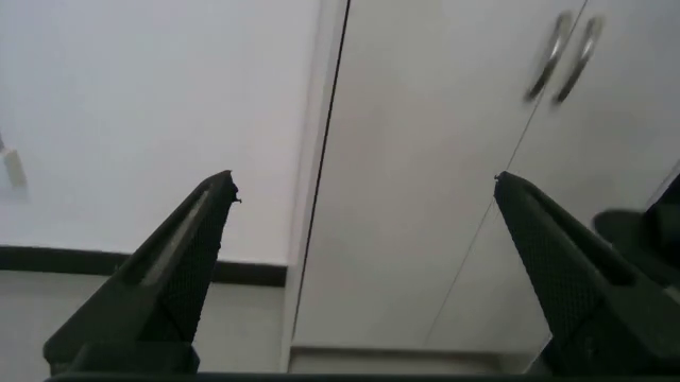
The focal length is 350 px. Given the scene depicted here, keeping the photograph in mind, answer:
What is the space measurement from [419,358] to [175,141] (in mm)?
695

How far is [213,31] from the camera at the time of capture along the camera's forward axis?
1.971 feet

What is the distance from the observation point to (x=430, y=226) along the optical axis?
0.508 metres

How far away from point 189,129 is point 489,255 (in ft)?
1.932

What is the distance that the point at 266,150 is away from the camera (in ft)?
2.321

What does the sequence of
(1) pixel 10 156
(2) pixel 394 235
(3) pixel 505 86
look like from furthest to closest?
(1) pixel 10 156 > (2) pixel 394 235 > (3) pixel 505 86

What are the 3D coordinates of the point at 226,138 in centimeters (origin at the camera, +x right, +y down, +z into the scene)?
(-22.3, -11.5, 68.7)

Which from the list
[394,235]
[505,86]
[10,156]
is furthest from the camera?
[10,156]

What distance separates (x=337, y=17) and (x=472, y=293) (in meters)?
0.486

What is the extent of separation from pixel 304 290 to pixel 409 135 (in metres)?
0.286

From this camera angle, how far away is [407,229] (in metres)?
0.506

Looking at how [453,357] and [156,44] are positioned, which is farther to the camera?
[453,357]

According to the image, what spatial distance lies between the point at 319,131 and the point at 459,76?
0.175 meters

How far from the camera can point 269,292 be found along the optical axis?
0.847m

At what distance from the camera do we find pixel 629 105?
449mm

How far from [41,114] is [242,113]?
0.361 metres

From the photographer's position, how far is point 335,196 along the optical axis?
459mm

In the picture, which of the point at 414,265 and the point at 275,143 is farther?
the point at 275,143

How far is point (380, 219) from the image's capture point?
489 millimetres

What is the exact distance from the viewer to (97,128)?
2.132 ft

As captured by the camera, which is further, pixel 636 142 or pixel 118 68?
pixel 118 68

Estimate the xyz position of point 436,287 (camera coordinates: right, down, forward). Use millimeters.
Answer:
(163, 152, 579)

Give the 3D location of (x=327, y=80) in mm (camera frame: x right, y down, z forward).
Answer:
(-12, -127, 379)
